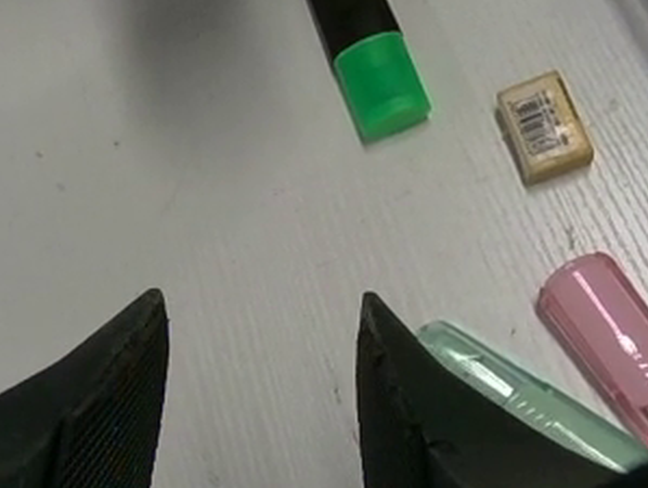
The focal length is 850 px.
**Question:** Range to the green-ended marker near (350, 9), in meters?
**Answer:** 0.311 m

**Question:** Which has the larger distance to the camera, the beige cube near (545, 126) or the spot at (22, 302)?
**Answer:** the spot at (22, 302)

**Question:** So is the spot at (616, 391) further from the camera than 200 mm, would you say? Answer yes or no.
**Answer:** yes

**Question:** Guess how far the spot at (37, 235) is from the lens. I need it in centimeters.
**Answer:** 33.6 cm

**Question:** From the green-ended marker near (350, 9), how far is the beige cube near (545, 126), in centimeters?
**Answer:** 8.4 cm

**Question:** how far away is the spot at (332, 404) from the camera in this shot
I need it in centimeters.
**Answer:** 29.2 cm

